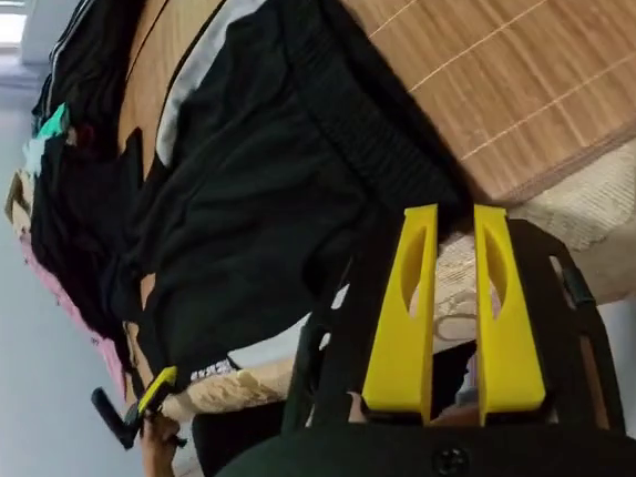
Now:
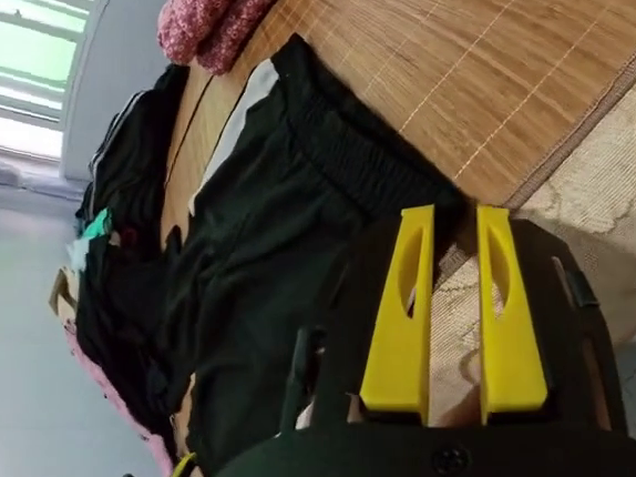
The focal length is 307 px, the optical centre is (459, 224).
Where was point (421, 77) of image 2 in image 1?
[442, 39]
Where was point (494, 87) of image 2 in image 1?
[518, 81]
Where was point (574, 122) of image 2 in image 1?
[585, 147]
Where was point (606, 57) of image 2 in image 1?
[634, 93]
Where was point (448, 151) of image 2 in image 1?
[456, 132]
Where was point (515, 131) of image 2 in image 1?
[527, 136]
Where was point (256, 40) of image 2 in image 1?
out of view
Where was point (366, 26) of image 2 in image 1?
out of view
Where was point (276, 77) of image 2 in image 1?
out of view
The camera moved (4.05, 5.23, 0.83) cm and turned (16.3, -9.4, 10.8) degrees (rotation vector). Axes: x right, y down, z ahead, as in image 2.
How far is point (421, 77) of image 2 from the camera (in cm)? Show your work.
Match in image 1: (442, 39)
Lens distortion: too large to triangulate
Estimated depth ≈ 26.6 cm
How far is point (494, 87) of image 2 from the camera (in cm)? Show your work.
Match in image 1: (518, 81)
Lens distortion: too large to triangulate
Estimated depth ≈ 22.7 cm
